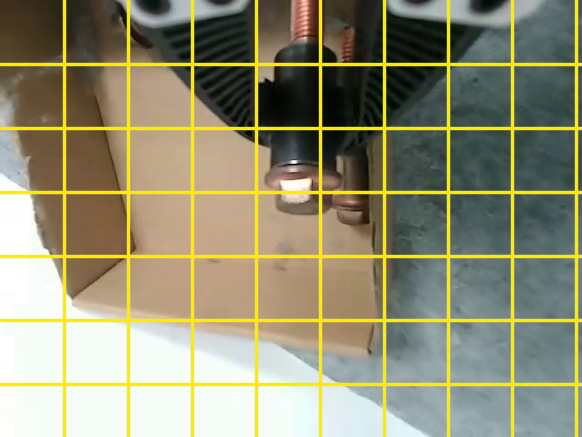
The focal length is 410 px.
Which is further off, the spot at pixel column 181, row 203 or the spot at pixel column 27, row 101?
The spot at pixel column 181, row 203.
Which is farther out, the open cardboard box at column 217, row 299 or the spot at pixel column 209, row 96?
The open cardboard box at column 217, row 299.
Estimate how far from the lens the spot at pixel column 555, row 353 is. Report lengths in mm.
181 mm.
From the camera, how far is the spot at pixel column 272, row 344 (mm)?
246 mm.
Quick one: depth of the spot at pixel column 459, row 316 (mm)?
191 mm.
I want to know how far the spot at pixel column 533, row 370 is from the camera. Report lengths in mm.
189 mm.
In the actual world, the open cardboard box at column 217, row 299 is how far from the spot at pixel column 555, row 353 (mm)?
154 mm.
